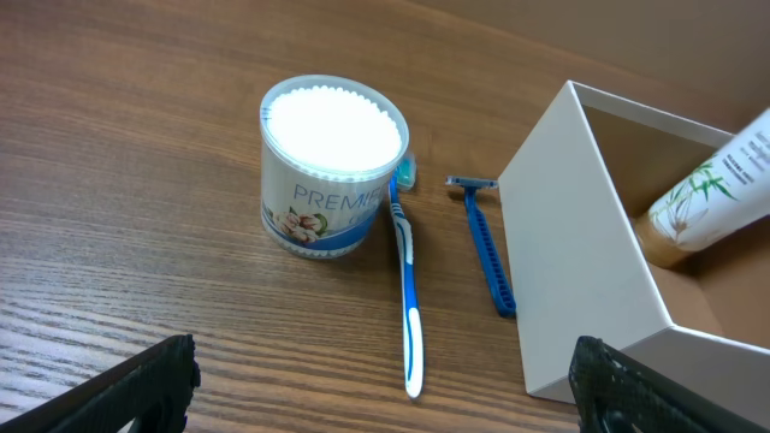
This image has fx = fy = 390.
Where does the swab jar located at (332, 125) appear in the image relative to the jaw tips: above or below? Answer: Above
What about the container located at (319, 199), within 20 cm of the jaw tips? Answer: Yes
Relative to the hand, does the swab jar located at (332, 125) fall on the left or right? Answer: Left
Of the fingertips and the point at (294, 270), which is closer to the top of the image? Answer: The point at (294, 270)
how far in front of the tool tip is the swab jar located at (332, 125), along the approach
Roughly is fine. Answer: ~14 cm
